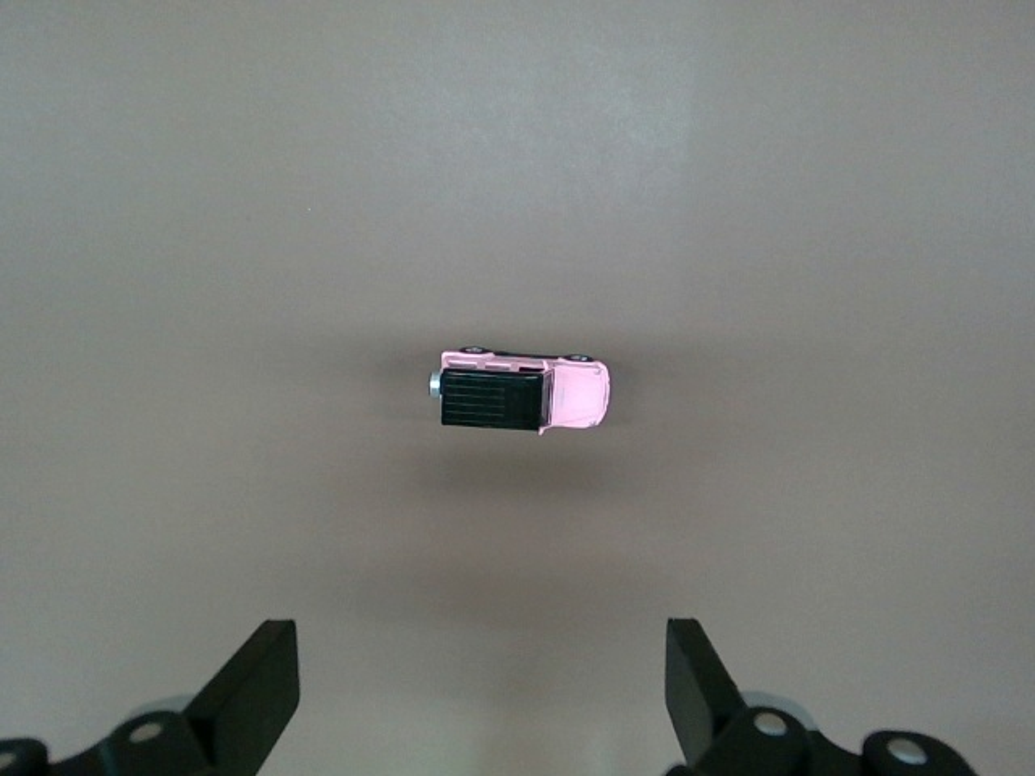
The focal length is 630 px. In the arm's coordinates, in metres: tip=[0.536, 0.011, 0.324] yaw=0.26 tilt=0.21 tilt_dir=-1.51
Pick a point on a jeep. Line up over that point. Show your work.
Jeep: at (521, 390)
Spot straight below the gripper: (523, 373)
Offset right in the picture: about -0.002 m
Offset up in the picture: about -0.010 m
Picture right, in the arm's axes = (cos(yaw), sin(yaw)) = (cos(0.26), sin(0.26)) = (0.966, 0.257)
Picture up, in the arm's axes = (-sin(yaw), cos(yaw)) = (-0.257, 0.966)
Move = offset right * picture right + offset up * picture up = -0.002 * (0.966, 0.257) + (-0.010) * (-0.257, 0.966) = (0.001, -0.010) m
Goal = tip + move = (0.536, 0.011) + (0.001, -0.010) = (0.537, 0.001) m
Length of the move = sqrt(0.001^2 + (-0.010)^2) = 0.010 m
Lined up before the move (within 0.02 m)? 0.010 < 0.02, so yes
